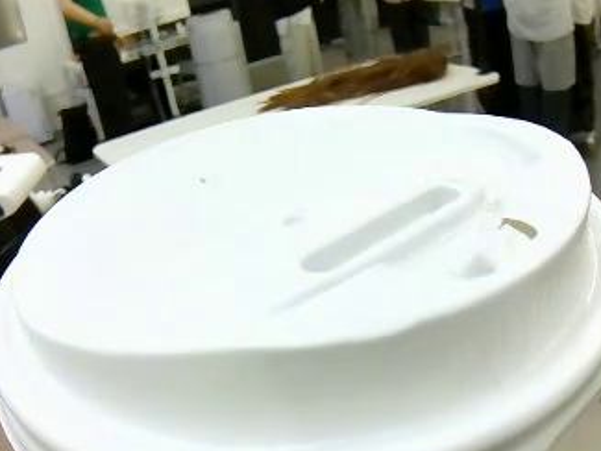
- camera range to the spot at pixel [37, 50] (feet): 18.2
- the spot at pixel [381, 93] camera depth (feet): 6.6
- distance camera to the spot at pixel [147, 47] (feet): 15.8
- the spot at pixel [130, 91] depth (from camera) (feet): 15.4
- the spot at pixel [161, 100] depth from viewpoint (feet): 16.1
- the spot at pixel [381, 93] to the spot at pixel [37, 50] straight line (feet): 14.8
